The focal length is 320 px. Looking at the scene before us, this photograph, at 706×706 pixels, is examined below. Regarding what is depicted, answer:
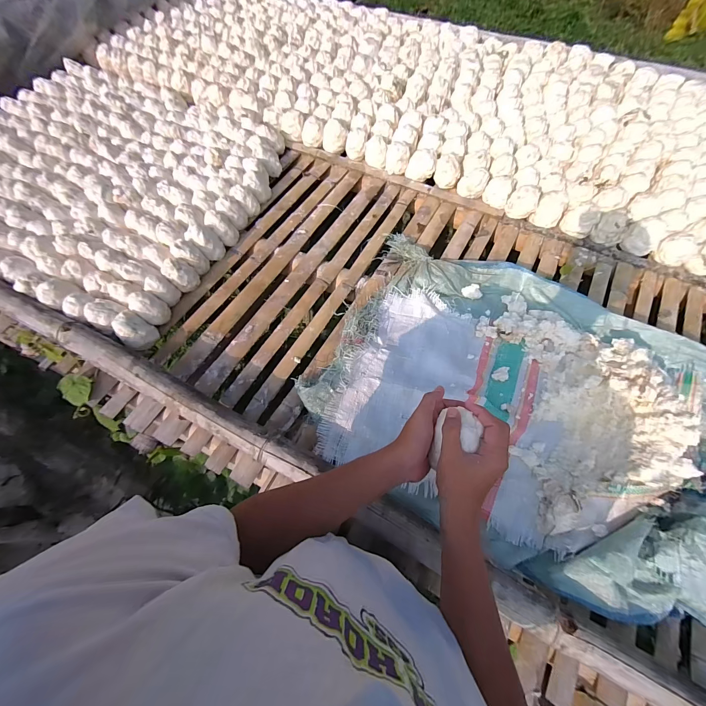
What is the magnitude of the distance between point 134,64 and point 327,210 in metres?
0.99

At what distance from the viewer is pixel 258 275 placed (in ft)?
2.85

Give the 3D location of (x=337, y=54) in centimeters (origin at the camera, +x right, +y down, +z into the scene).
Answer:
(-6.0, -116.8, 124.0)

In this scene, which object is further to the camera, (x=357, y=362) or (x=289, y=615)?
(x=357, y=362)

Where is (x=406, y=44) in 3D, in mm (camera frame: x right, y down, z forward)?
(215, -1231, 1264)

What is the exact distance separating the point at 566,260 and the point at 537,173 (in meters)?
0.29

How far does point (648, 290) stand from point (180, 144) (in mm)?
1448

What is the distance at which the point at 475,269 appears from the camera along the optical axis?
867mm

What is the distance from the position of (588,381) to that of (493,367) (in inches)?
7.51

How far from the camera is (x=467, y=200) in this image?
1008 millimetres

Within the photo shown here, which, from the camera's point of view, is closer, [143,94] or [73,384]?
[73,384]

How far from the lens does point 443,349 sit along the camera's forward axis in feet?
2.52

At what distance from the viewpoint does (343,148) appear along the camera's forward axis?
1080 mm

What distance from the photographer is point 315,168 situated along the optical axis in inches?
42.66

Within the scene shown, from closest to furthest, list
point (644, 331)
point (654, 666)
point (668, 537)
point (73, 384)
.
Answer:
point (654, 666)
point (668, 537)
point (73, 384)
point (644, 331)

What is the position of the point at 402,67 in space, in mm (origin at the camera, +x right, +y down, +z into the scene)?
(187, -1076, 1195)

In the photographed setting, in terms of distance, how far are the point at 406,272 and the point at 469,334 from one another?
0.757 ft

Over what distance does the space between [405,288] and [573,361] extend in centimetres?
43.3

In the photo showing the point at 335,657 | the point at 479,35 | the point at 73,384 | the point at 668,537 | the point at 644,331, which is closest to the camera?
the point at 335,657

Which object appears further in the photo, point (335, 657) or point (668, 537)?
point (668, 537)

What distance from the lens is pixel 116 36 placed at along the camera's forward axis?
48.69 inches

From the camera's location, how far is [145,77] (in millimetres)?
1147

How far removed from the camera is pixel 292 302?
2.737 feet
